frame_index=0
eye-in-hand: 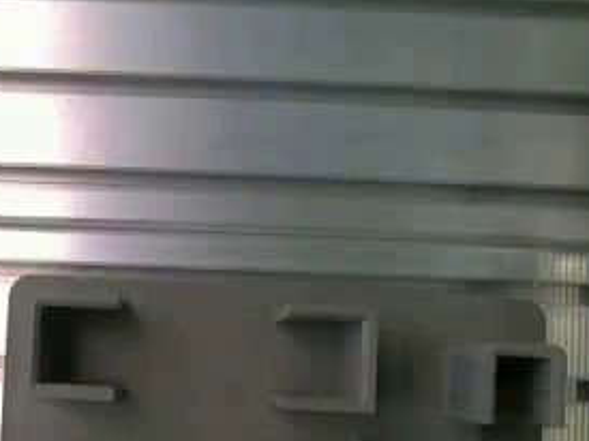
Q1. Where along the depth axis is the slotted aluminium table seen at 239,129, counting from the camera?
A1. 0.362 m

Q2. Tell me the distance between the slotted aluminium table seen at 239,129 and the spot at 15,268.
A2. 0.109 m

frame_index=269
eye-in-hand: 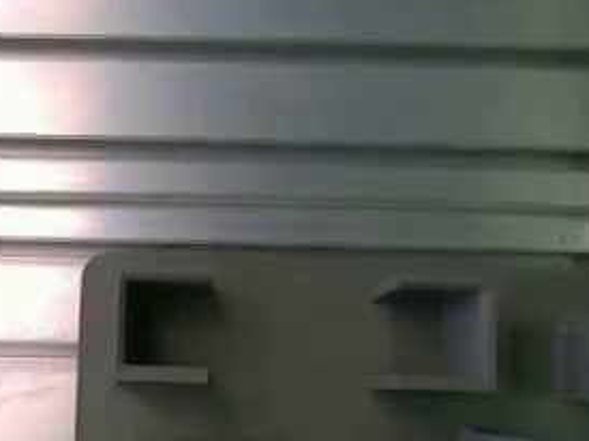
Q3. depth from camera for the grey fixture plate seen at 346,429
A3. 0.312 m

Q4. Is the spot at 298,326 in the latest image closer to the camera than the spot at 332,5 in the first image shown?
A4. Yep

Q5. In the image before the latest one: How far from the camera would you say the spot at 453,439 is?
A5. 0.347 m

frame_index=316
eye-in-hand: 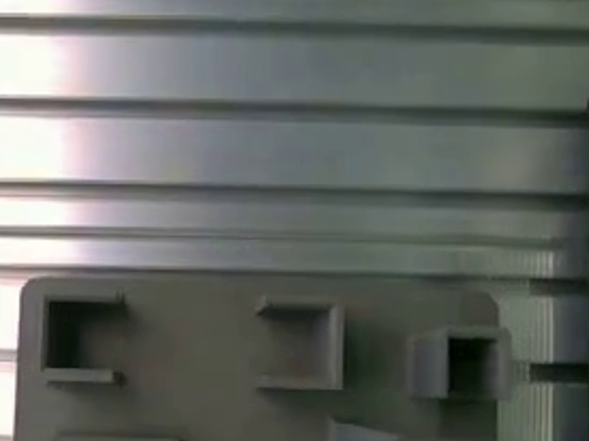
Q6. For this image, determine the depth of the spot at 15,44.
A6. 0.403 m

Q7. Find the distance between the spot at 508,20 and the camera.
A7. 0.437 m

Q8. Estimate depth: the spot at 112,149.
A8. 0.400 m

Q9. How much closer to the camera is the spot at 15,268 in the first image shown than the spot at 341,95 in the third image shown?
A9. 0.078 m

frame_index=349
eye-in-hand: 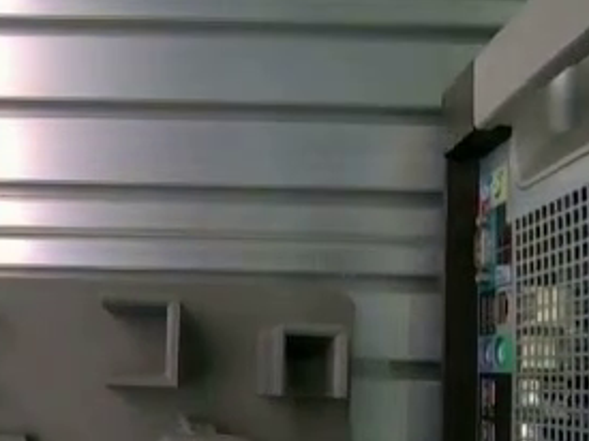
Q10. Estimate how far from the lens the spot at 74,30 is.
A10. 0.409 m

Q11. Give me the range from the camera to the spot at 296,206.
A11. 0.407 m

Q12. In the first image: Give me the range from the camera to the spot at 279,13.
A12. 0.372 m

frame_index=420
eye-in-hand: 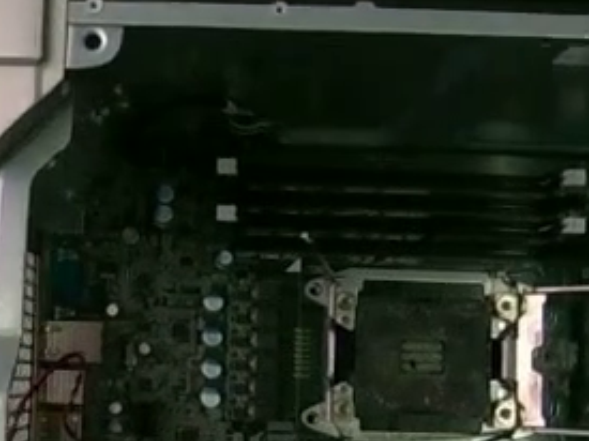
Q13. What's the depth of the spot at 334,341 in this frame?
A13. 0.373 m

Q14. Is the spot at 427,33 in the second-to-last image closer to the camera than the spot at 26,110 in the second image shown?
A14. Nope

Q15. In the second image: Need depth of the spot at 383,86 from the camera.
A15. 0.347 m

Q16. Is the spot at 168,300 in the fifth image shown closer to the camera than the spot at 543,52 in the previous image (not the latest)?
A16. Nope

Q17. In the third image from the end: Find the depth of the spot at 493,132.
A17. 0.425 m

